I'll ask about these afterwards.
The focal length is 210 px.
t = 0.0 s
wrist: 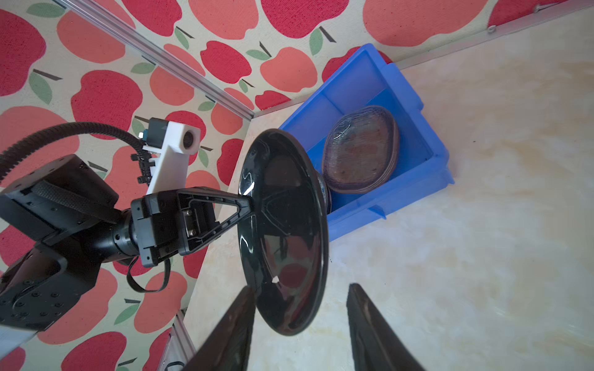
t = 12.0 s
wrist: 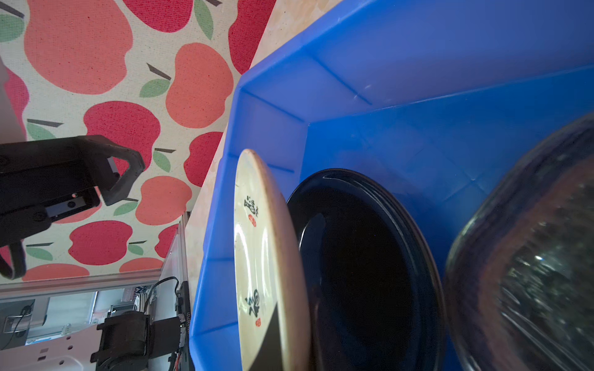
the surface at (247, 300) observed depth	6.6 inches
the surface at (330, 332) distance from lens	2.6 inches
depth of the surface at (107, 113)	17.5 inches
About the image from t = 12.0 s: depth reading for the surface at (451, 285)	4.1 inches
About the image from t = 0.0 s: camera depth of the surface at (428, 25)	14.1 inches
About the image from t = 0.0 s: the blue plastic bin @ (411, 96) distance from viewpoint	10.1 inches
